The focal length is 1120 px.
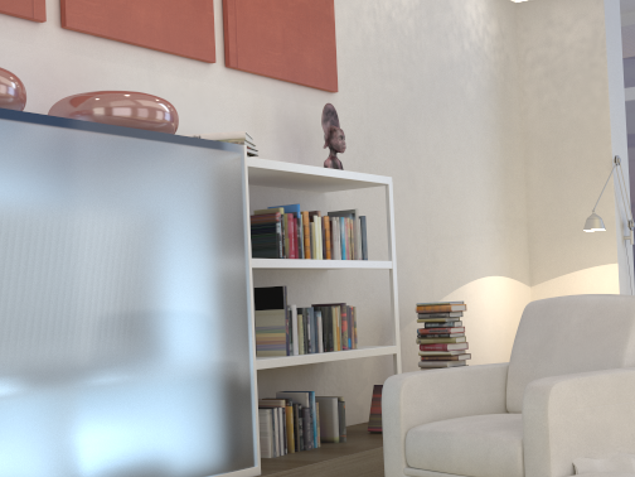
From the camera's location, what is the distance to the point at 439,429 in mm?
4233

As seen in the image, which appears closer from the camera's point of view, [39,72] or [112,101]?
[112,101]

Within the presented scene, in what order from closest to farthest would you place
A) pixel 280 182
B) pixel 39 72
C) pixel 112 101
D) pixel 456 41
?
pixel 112 101
pixel 39 72
pixel 280 182
pixel 456 41

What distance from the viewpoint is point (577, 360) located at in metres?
4.40

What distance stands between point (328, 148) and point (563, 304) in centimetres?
228

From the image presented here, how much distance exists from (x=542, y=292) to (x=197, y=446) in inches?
191

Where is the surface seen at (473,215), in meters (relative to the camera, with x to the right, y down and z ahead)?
(1.11, -0.17, 7.98)

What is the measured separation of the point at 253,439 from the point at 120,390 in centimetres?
81

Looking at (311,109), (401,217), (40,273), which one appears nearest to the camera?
(40,273)

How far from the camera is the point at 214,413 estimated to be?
14.6ft

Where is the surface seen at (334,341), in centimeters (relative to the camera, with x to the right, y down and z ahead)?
(9, 53, 572)

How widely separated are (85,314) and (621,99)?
5831mm

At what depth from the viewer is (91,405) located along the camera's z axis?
154 inches

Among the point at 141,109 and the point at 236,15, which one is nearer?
the point at 141,109

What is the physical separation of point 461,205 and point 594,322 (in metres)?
3.48

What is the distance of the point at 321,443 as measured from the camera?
568 centimetres

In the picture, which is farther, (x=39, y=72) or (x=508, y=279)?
(x=508, y=279)

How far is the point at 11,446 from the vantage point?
362cm

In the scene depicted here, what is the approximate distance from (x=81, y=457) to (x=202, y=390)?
677 mm

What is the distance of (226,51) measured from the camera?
5765 mm

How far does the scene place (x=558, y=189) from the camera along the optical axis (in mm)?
8606

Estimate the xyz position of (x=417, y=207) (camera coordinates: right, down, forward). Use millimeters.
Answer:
(657, -201, 7331)

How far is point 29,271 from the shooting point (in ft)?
12.3
